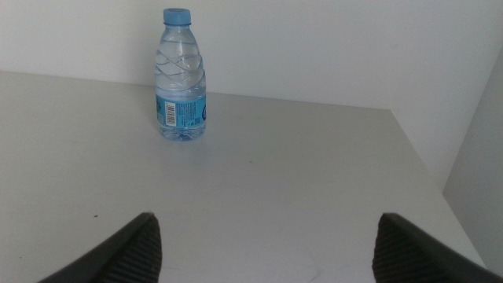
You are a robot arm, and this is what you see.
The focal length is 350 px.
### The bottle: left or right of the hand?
The answer is left.

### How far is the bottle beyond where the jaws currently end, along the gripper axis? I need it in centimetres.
Estimated 35.2 cm.

